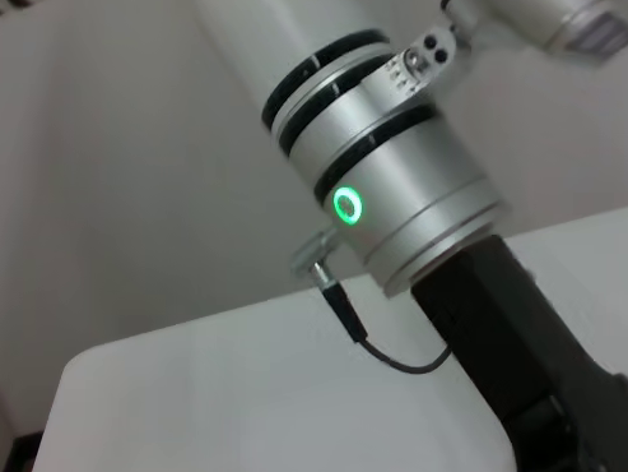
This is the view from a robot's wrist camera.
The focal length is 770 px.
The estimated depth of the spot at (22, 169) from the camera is 1.508 m.
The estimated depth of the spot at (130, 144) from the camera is 1.460 m.
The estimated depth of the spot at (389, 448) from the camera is 0.511 m.
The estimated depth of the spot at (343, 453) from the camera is 0.518 m.
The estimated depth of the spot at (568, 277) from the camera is 0.659 m.
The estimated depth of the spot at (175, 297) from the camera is 1.633 m.
